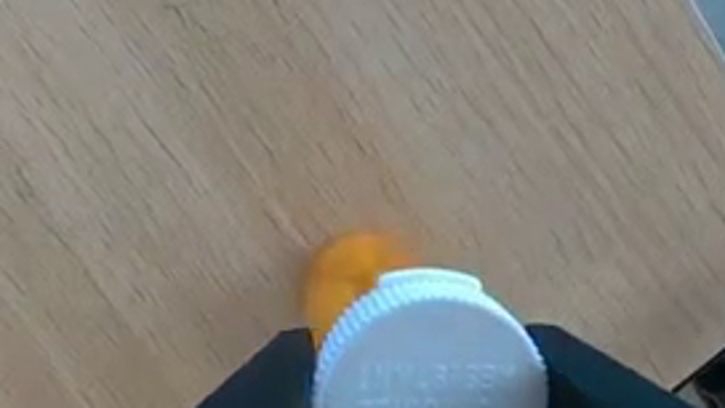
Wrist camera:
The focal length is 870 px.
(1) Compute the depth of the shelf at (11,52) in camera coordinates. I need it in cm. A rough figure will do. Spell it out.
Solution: thirteen centimetres
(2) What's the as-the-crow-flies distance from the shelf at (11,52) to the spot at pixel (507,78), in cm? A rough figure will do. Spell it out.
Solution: eight centimetres
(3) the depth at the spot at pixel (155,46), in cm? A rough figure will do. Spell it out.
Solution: fourteen centimetres
